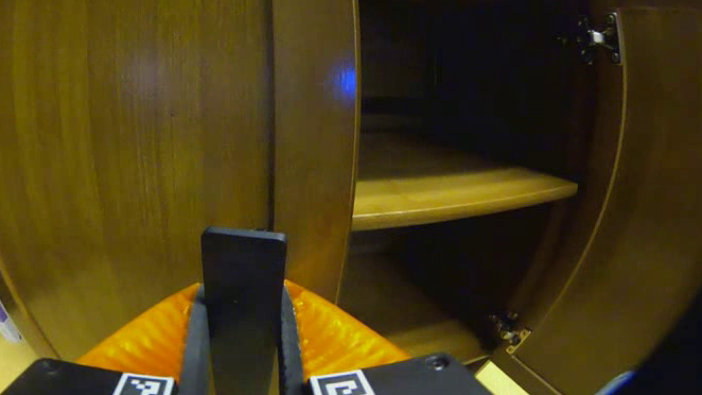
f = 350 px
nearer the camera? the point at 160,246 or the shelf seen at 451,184 The point at 160,246 is nearer the lens.
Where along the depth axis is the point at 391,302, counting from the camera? Close to 22.0 inches.
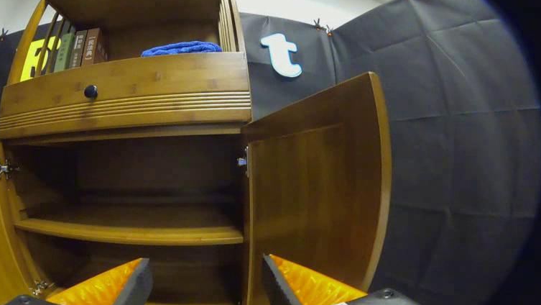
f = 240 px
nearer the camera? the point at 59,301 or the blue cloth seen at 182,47 The point at 59,301 is nearer the lens.
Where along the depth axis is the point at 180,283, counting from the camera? Close to 21.2 inches.
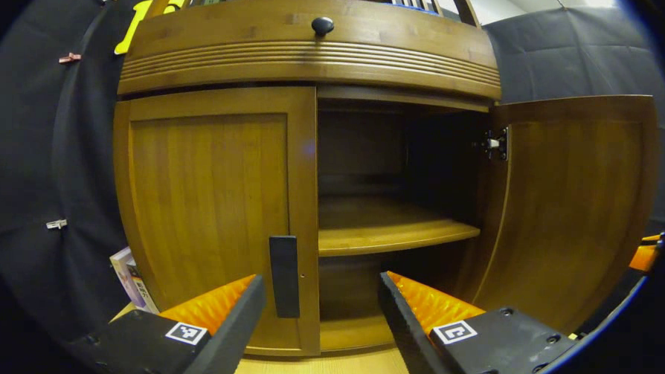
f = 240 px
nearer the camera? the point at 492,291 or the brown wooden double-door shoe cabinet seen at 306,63 The brown wooden double-door shoe cabinet seen at 306,63 is nearer the lens.
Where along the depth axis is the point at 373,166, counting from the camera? Close to 26.8 inches.
